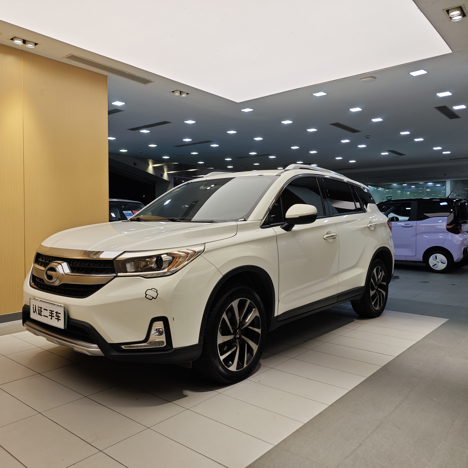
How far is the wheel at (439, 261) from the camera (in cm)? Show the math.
Endpoints: (427, 262), (448, 262)
Real span ≈ 44.5 cm
Apparent span = 448 − 427 = 21 px
Focal length ≈ 410 px
Distance = focal length × real span ÷ apparent span = 410 × 44.5 ÷ 21 = 868.8 cm
